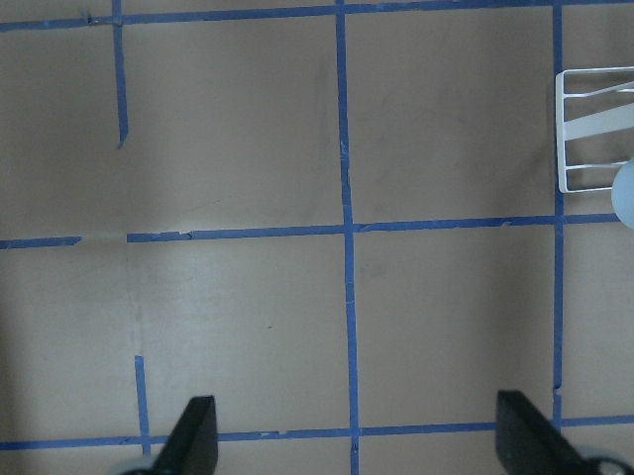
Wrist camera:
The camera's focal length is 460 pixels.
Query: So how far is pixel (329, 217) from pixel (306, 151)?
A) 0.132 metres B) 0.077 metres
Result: B
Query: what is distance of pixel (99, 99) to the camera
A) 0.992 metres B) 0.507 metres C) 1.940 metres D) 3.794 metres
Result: B
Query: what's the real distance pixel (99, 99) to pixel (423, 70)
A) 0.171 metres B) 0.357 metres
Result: B
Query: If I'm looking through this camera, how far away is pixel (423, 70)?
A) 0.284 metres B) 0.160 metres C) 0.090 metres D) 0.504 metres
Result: D
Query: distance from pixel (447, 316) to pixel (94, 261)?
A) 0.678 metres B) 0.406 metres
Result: B
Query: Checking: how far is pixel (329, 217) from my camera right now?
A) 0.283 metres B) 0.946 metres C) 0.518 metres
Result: C
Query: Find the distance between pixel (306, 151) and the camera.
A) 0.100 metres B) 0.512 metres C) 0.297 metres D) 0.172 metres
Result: B
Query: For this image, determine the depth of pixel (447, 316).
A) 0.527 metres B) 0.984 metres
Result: A
